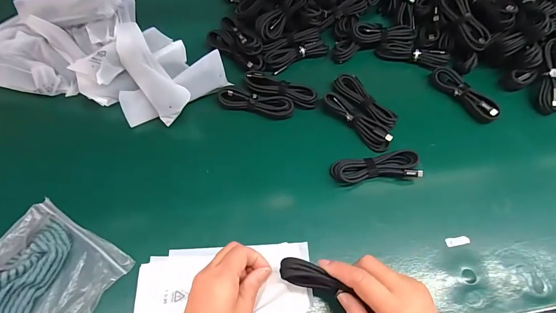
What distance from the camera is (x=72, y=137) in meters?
0.674

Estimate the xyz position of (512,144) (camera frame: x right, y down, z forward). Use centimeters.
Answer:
(33.9, -1.7, 45.0)

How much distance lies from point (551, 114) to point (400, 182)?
0.260m

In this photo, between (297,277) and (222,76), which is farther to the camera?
(222,76)

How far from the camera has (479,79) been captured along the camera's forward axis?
1.723 ft

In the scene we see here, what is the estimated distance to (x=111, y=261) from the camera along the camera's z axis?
34.9 cm

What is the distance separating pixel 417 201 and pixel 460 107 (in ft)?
0.565

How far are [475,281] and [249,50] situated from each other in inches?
16.79

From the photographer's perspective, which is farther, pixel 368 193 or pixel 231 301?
pixel 368 193

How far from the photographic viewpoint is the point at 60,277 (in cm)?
34.5

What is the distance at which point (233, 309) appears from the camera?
10.74 inches

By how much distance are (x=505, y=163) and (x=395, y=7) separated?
31.4cm

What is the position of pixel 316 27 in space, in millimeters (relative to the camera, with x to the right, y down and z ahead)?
(63, -212, 510)

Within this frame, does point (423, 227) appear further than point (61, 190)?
No

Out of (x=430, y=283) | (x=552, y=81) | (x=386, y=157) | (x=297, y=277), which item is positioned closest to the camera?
(x=297, y=277)

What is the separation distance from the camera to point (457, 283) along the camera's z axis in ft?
1.155

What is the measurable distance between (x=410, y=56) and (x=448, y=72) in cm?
6.3

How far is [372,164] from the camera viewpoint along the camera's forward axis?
40.7cm

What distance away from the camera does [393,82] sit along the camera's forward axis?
510 millimetres

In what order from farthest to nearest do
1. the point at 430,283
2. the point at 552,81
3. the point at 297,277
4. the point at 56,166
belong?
the point at 56,166, the point at 552,81, the point at 430,283, the point at 297,277

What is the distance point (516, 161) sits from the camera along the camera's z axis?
431 mm

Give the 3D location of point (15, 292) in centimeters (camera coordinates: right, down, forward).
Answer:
(-27.0, 14.0, 32.1)

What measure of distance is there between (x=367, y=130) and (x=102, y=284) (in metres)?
0.372
